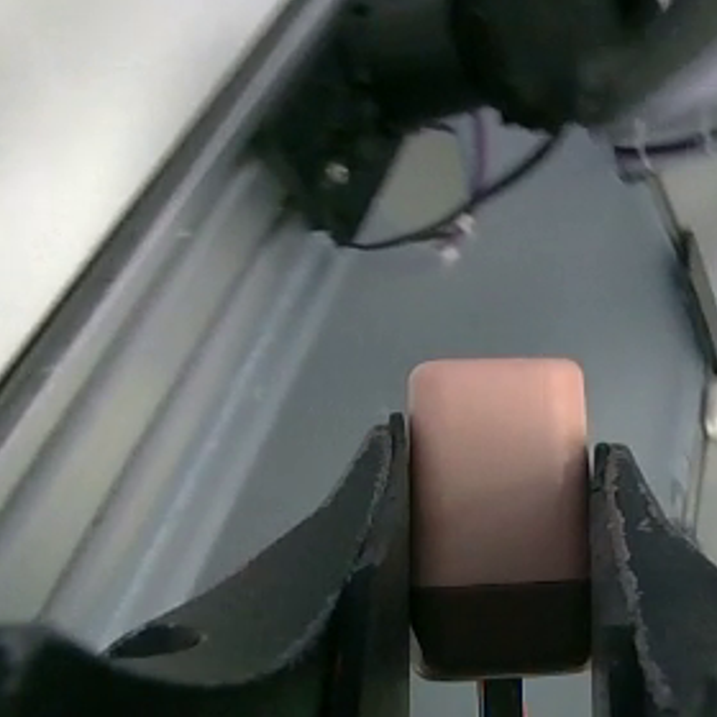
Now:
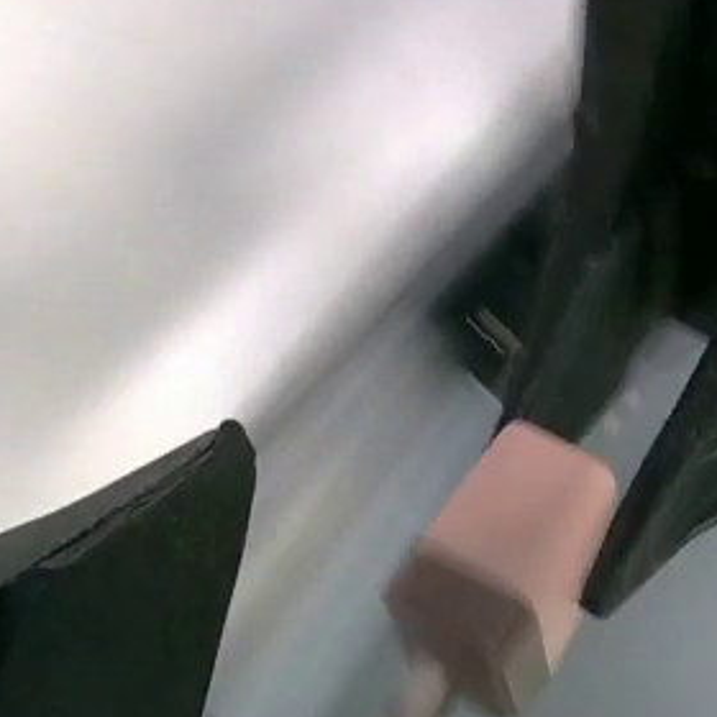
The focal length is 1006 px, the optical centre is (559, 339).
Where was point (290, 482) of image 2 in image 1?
[133, 366]
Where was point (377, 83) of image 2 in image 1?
out of view
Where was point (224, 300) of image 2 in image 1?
[28, 155]
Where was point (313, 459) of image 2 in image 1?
[157, 338]
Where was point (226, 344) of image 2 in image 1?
[38, 208]
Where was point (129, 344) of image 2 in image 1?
out of view
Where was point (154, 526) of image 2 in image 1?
on the gripper
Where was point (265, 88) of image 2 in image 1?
out of view
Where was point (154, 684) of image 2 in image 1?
on the gripper
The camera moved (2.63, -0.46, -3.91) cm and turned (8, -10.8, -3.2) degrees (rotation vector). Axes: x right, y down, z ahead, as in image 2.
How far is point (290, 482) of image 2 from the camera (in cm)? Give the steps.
In image 1: (133, 366)
Lens distortion: small
Corrected for the turn = (133, 366) rotated by (-8, 10.8, 3.2) degrees = (334, 485)
Parallax in x = 334 - 290 = 44 px
Pixels from centre = 334 - 559 = -225 px
Depth = (focal length · move right - pixels from centre · move ahead) / parallax = (1006 · 2.63 - (-225) · (-3.91)) / 44 = (2645.78 - 879.75) / 44 = 1766.03 / 44 = 40.1 cm
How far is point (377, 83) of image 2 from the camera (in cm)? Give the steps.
In image 1: out of view, so can't triangulate
Estimated depth ≈ 49.0 cm
